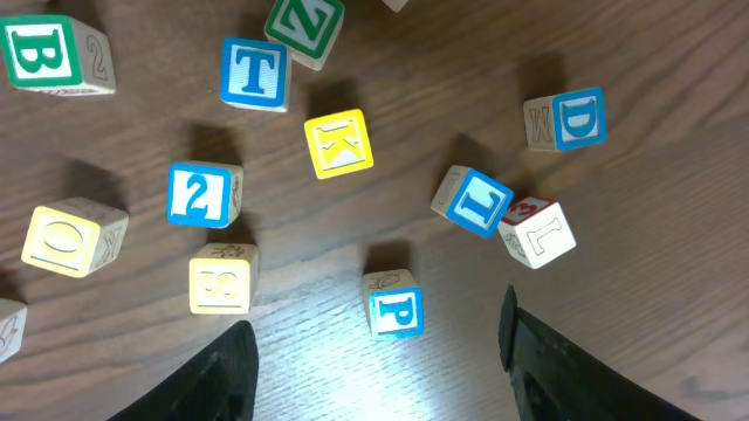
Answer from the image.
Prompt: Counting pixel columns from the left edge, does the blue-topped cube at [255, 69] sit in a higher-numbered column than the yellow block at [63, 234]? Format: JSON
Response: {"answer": "yes"}

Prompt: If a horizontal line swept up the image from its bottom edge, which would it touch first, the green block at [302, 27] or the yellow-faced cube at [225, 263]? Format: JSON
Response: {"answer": "the yellow-faced cube"}

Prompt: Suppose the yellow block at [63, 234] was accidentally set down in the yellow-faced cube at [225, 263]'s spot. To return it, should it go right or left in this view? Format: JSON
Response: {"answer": "left"}

